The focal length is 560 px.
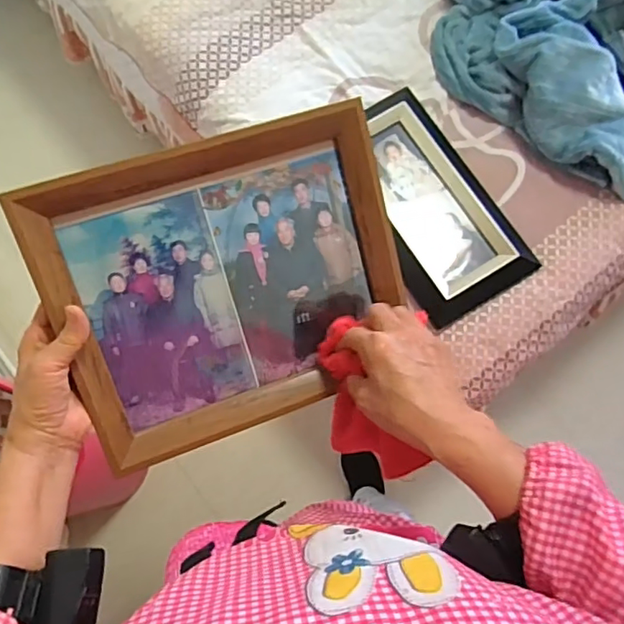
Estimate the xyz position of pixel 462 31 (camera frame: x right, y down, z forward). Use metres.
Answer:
(0.261, -0.489, 1.029)

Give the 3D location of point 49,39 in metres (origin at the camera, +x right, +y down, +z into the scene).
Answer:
(-0.787, -0.807, 1.699)

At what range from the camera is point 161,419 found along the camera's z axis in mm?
468

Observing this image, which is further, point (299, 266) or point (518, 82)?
point (518, 82)

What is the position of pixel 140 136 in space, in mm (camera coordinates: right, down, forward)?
(-461, -461, 1507)

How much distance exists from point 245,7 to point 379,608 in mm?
1106

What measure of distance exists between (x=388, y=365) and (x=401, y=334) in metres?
0.03

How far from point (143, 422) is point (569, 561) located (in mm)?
329

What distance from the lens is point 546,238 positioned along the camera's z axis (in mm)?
964

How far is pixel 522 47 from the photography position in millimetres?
934

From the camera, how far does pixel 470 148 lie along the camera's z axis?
1.01 metres

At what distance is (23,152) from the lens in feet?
5.27

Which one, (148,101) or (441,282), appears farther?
(148,101)

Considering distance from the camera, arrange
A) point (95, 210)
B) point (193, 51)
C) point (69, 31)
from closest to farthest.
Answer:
point (95, 210), point (193, 51), point (69, 31)

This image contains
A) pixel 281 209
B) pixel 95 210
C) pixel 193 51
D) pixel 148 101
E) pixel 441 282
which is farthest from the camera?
pixel 148 101

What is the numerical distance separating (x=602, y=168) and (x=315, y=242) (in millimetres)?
663

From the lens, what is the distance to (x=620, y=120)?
0.95m

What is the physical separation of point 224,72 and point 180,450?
81.0cm

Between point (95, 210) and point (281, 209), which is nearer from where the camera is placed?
point (95, 210)

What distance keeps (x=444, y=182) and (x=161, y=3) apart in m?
0.64

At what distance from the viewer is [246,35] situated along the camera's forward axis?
1.07m

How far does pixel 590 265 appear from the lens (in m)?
0.96

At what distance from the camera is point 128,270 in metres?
0.44
